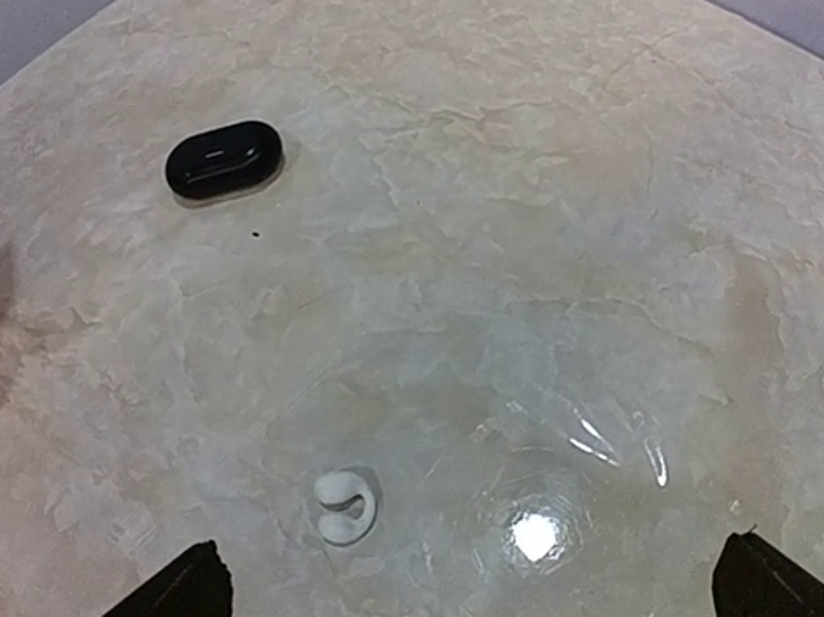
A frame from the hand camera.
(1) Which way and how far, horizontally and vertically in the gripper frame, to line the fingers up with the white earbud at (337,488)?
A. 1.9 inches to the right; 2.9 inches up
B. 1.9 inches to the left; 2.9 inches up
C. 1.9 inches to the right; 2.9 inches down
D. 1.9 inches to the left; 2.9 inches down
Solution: D
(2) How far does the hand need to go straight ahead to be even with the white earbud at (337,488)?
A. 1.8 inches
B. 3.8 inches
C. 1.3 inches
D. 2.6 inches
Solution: B
